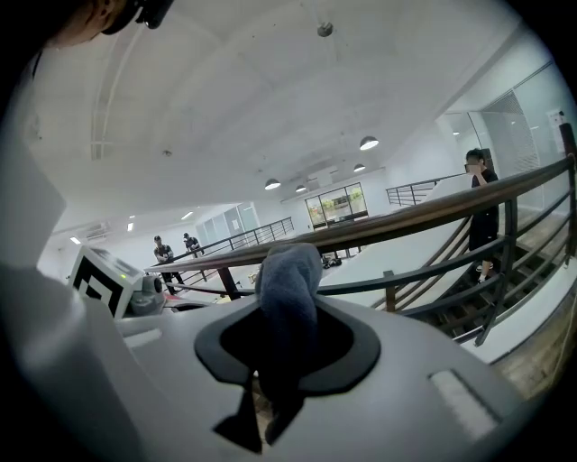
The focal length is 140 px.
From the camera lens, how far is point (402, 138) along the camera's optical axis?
9.504 feet

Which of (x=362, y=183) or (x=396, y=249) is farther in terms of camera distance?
(x=362, y=183)

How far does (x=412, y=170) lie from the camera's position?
3339 mm

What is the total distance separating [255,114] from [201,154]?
1.791 meters

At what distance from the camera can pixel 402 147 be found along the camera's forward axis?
10.510ft

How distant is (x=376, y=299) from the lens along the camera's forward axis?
1.730 m

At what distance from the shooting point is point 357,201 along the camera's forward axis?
7.197 m

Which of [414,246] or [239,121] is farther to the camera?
[239,121]

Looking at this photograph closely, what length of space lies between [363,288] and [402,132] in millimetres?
4666

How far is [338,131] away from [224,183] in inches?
164.42

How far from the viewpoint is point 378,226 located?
1.221ft

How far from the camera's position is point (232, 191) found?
177.61 inches

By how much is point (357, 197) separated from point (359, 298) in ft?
21.481

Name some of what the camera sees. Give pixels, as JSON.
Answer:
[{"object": "handrail", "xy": [433, 211]}, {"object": "cloth", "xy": [288, 289]}]

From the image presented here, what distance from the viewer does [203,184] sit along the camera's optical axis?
3.422m

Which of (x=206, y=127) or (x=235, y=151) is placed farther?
(x=235, y=151)

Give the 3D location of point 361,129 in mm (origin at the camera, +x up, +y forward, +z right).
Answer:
(3369, 3827, 2466)

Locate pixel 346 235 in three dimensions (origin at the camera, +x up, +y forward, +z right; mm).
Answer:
(-33, 411, 175)
